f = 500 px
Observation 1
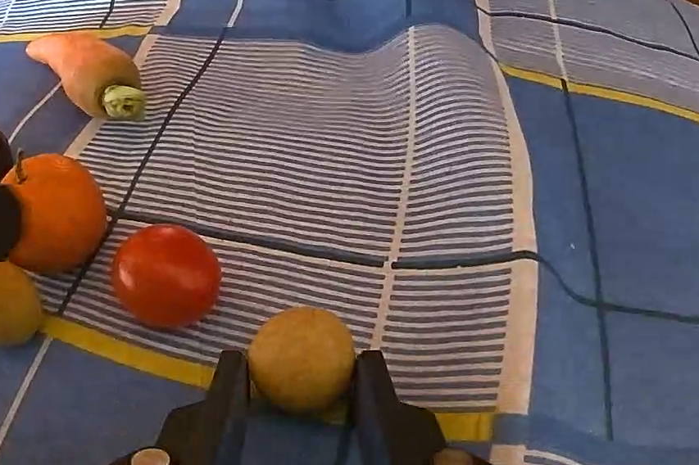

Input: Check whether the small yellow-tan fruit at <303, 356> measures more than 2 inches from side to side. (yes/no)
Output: no
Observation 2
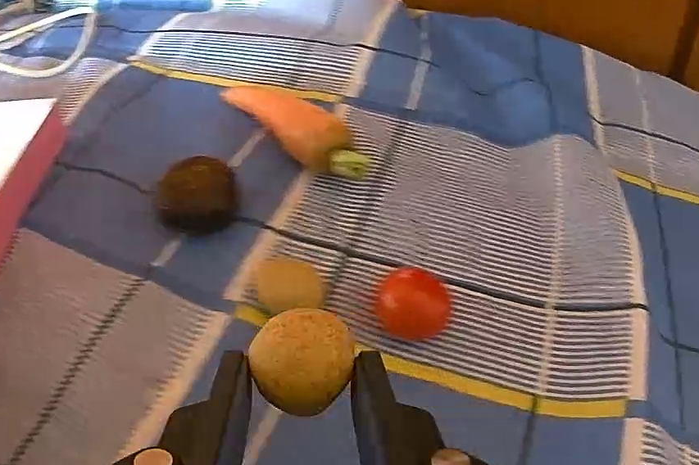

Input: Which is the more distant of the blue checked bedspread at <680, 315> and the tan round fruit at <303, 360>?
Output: blue checked bedspread
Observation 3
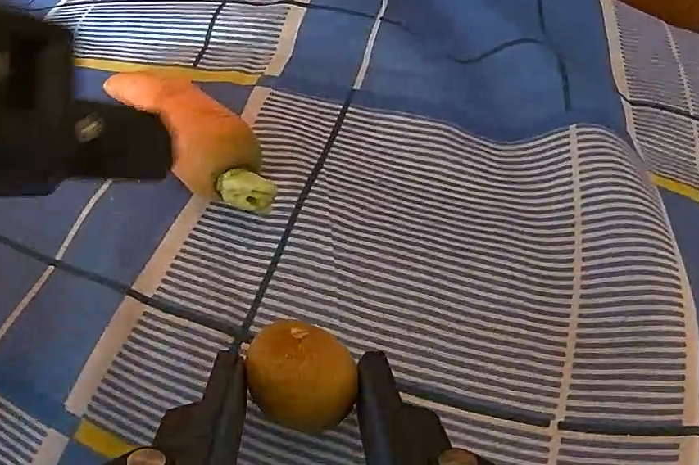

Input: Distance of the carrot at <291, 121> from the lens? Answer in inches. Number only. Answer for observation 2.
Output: 10.3
